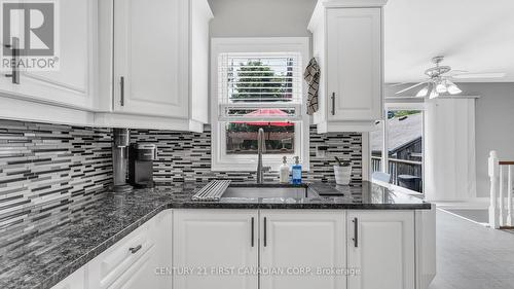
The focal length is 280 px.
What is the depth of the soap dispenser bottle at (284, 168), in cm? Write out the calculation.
Opposite edges: (284, 155), (284, 183)
Physical size ≈ 22.1 cm
Size in the image = 183 − 155 = 28 px
Distance = focal length × physical size / size in the image = 280 × 22.1 / 28 = 221.0 cm
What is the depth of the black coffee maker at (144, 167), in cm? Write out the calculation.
Opposite edges: (142, 142), (142, 187)
Physical size ≈ 34.1 cm
Size in the image = 187 − 142 = 45 px
Distance = focal length × physical size / size in the image = 280 × 34.1 / 45 = 212.2 cm
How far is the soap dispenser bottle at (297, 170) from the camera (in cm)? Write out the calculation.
Opposite edges: (296, 156), (296, 184)
Physical size ≈ 22.5 cm
Size in the image = 184 − 156 = 28 px
Distance = focal length × physical size / size in the image = 280 × 22.5 / 28 = 225.0 cm
